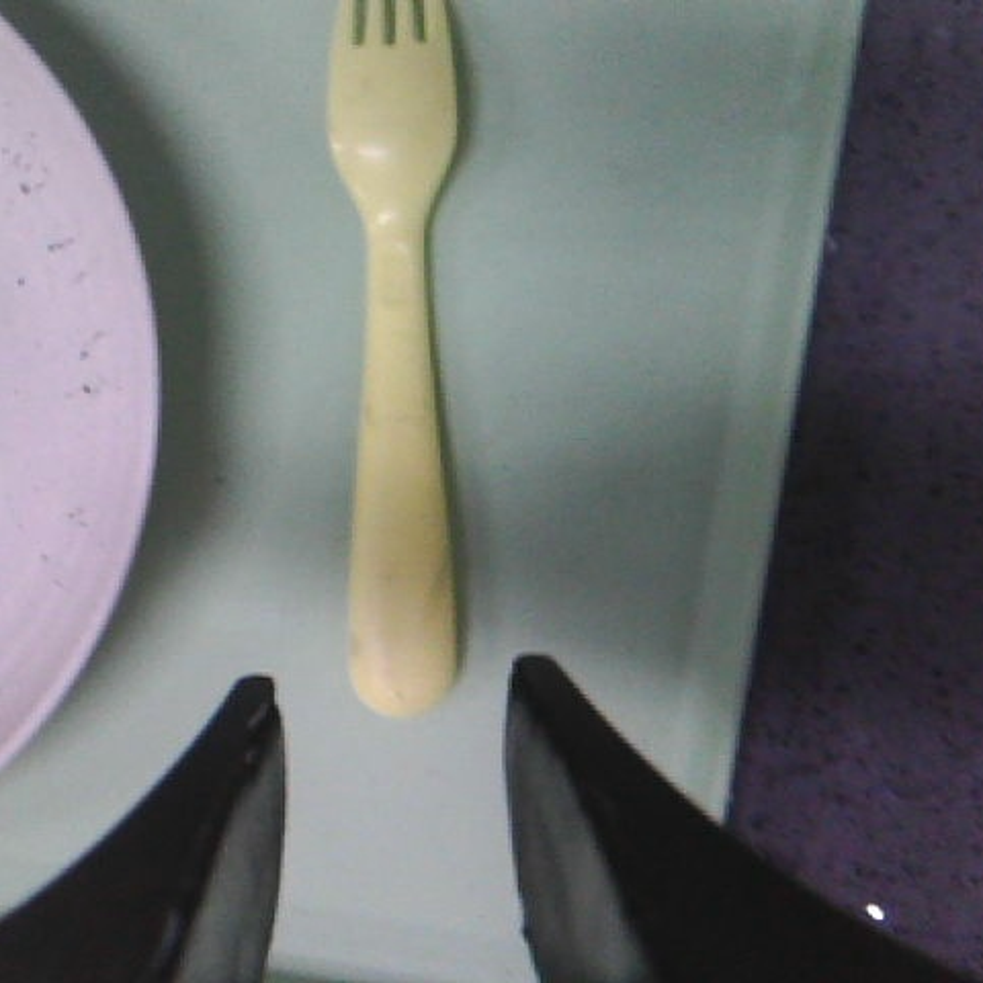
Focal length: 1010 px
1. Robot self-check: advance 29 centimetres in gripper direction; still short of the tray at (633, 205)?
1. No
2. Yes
1. No
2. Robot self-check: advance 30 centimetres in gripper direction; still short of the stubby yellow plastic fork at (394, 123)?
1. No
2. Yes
1. No
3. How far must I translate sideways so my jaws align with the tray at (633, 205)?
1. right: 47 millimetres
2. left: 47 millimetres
1. right: 47 millimetres
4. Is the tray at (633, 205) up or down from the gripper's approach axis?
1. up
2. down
1. up
